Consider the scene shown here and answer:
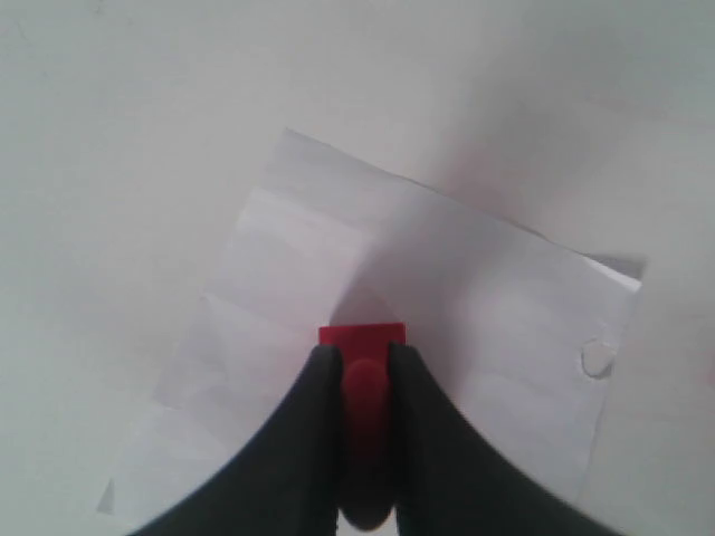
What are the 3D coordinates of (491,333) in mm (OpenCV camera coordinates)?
(34, 22, 137)

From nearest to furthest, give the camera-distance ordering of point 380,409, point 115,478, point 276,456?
point 276,456 → point 380,409 → point 115,478

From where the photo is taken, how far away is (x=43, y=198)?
14.5 cm

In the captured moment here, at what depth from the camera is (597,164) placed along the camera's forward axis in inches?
5.57

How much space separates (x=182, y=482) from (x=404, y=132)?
0.104 metres

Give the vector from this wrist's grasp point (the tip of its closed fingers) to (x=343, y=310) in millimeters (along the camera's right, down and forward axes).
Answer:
(-5, -15, 19)

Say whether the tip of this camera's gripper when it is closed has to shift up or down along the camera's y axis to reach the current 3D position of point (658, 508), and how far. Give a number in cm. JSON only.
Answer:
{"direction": "down", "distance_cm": 3.1}

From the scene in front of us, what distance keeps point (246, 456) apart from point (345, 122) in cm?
9.3

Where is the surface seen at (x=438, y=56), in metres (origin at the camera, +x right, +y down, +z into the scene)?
(0.022, -0.050, 0.147)

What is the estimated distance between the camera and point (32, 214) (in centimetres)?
14.5

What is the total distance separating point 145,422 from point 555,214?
0.115m

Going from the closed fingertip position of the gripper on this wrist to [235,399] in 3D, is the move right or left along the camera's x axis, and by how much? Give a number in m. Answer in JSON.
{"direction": "left", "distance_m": 0.032}

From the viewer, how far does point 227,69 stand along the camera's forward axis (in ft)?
0.487

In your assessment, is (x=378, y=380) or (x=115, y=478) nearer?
(x=378, y=380)

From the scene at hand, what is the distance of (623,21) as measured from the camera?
5.75 inches

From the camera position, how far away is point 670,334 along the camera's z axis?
0.136m

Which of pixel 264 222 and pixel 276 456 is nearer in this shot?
pixel 276 456

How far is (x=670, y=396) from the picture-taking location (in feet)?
0.439

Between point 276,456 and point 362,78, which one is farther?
point 362,78

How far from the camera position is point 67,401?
0.139m

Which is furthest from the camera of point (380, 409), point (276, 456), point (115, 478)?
point (115, 478)

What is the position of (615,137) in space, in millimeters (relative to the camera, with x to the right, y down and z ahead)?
(66, -27, 142)

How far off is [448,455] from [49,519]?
0.112 metres

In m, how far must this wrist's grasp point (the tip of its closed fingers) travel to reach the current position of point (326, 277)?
0.032

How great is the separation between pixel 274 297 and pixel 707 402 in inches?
4.26

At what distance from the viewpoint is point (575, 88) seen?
0.144 metres

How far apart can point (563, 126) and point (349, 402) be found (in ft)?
0.302
